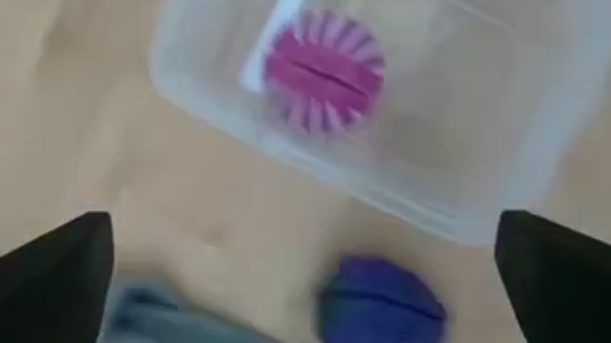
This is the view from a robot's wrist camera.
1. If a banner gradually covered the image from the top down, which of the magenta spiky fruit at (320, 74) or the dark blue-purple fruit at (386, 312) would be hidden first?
The magenta spiky fruit
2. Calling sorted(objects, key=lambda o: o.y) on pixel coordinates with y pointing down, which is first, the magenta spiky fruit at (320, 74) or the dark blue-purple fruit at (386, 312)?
The magenta spiky fruit
